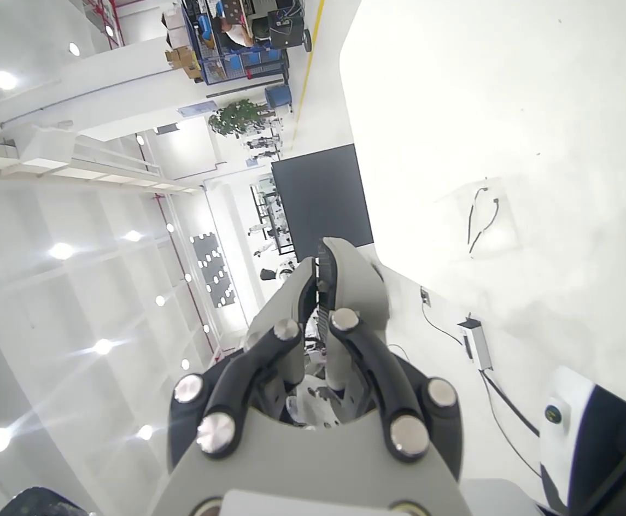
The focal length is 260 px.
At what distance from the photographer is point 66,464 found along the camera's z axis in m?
2.87

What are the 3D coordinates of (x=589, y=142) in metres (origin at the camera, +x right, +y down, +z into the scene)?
(0.230, -0.096, 0.201)

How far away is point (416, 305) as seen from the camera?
2.33 meters

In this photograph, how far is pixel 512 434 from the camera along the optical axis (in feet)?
4.70

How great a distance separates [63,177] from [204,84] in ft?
9.42

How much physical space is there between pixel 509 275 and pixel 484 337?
148.6cm

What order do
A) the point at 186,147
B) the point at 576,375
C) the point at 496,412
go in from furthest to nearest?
the point at 186,147 > the point at 496,412 > the point at 576,375

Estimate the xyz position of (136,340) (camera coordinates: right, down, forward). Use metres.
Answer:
(-3.169, 1.510, 4.636)

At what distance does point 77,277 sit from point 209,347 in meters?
3.44

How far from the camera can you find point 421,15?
1.145ft

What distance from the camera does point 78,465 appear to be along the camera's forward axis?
9.893 ft

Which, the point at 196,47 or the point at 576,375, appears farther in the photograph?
the point at 196,47

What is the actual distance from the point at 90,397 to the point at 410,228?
4.97m

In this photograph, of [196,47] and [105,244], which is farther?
[105,244]

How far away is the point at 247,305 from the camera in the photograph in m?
6.89

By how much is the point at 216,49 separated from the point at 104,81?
6.584 ft

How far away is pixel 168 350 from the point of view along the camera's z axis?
5260 mm

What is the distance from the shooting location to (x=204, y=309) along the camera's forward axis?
6.72 m

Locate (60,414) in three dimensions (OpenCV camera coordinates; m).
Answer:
(-3.254, 2.020, 3.089)

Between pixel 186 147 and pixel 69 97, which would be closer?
pixel 69 97

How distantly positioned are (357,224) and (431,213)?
1554 millimetres

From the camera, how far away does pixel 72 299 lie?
3.77 m

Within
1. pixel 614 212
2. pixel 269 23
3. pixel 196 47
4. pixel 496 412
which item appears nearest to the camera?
pixel 614 212
